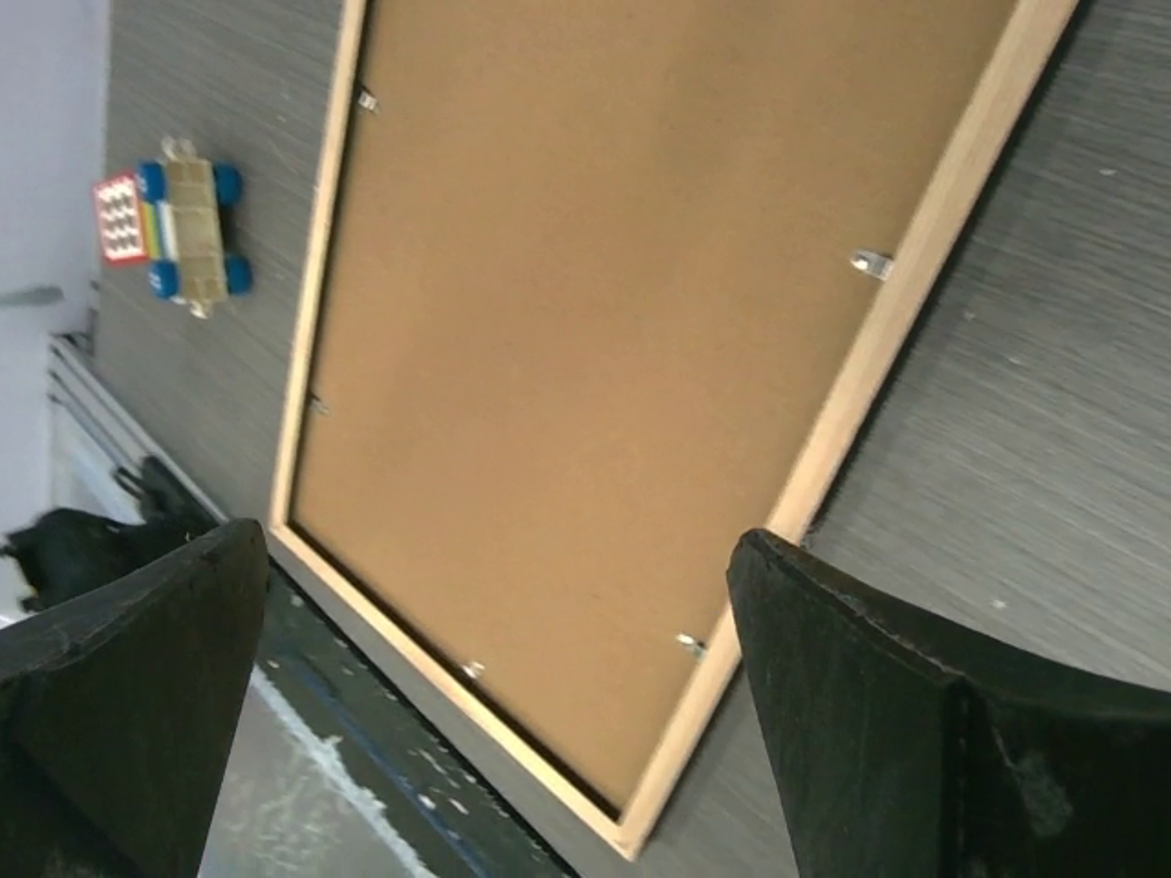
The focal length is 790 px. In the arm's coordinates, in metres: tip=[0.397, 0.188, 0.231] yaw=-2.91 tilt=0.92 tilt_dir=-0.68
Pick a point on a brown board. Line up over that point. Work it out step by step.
Brown board: at (599, 337)
Spot straight below the gripper: (829, 418)
Error right in the image ≈ -0.112 m
Error up in the image ≈ 0.026 m
Image right, in the arm's axes = (cos(yaw), sin(yaw)) = (cos(-2.91), sin(-2.91)) = (-0.973, -0.230)
Image up, in the arm's axes = (-sin(yaw), cos(yaw)) = (0.230, -0.973)
Move = error right × image right + error up × image up = -0.112 × (-0.973, -0.230) + 0.026 × (0.230, -0.973) = (0.115, 0.000) m
New position = tip + move = (0.397, 0.188) + (0.115, 0.000) = (0.512, 0.188) m
Length of the move = √(0.115² + 0.000²) = 0.115 m
Lined up before moving (within 0.02 m)? 0.115 ≥ 0.02, so no
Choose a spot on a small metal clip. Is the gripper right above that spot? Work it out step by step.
Small metal clip: at (873, 264)
Spot straight below the gripper: (829, 418)
Error right in the image ≈ 0.010 m
Error up in the image ≈ 0.057 m
Image right, in the arm's axes = (cos(yaw), sin(yaw)) = (cos(-2.91), sin(-2.91)) = (-0.973, -0.230)
Image up, in the arm's axes = (-sin(yaw), cos(yaw)) = (0.230, -0.973)
Move = error right × image right + error up × image up = 0.010 × (-0.973, -0.230) + 0.057 × (0.230, -0.973) = (0.003, -0.058) m
New position = tip + move = (0.397, 0.188) + (0.003, -0.058) = (0.400, 0.130) m
Length of the move = √(0.003² + (-0.058)²) = 0.058 m
Lined up (within 0.02 m)? 0.058 ≥ 0.02, so no
